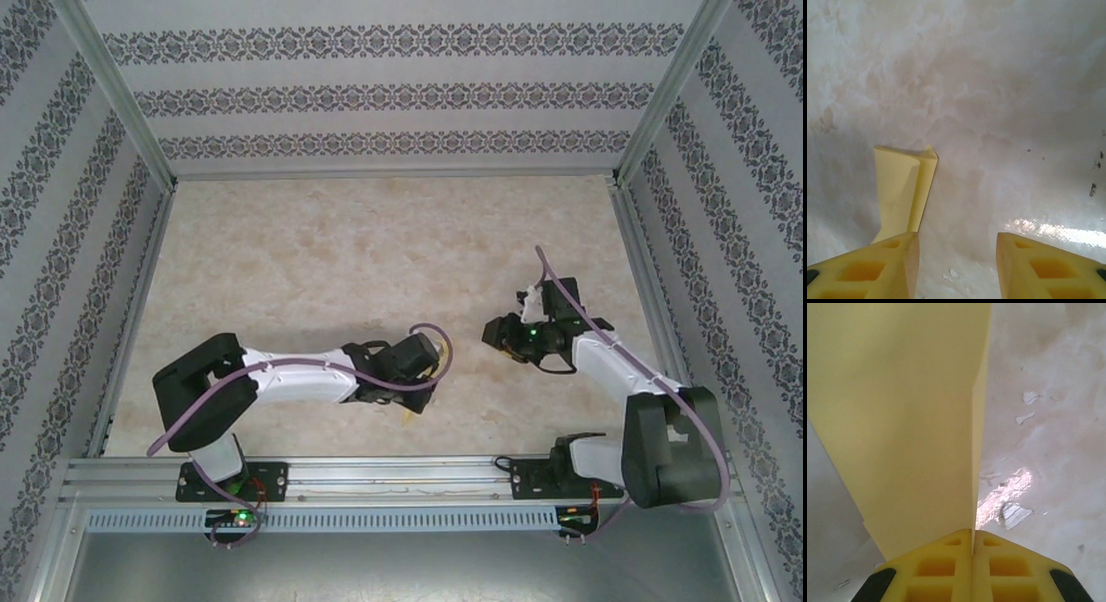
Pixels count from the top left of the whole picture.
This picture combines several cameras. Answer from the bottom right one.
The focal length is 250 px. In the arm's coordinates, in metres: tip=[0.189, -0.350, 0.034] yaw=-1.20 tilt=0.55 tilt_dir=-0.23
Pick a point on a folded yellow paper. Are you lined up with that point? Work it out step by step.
Folded yellow paper: pixel (899, 412)
Going straight down, the gripper lands at: (958, 527)
Offset right in the image ≈ -0.026 m
Offset up in the image ≈ 0.050 m
Image right, in the arm's axes = (cos(yaw), sin(yaw)) = (cos(-1.20), sin(-1.20)) = (0.362, -0.932)
Image up, in the arm's axes = (-sin(yaw), cos(yaw)) = (0.932, 0.362)
Move = offset right · image right + offset up · image up = -0.026 · (0.362, -0.932) + 0.050 · (0.932, 0.362) = (0.037, 0.042) m
Target = tip + move = (0.189, -0.350) + (0.037, 0.042) = (0.226, -0.308) m
Distance to move = √(0.037² + 0.042²) = 0.056 m
Lined up (within 0.02 m)? 0.056 ≥ 0.02, so no
